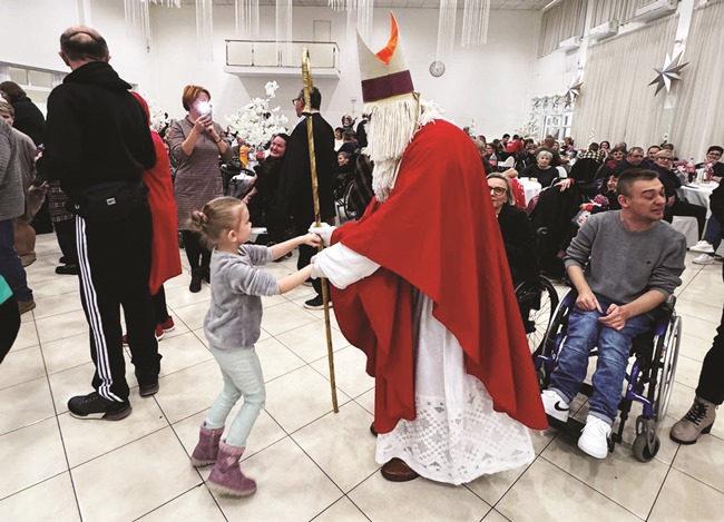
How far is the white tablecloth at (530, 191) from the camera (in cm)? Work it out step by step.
Endpoints: (519, 178), (527, 205)
Actual size ≈ 32.6 cm
Size in the image = √((527 - 519)² + (205 - 178)²) = 28 px
Focal length ≈ 420 px
Depth = focal length · actual size / size in the image = 420 · 32.6 / 28 = 489.0 cm
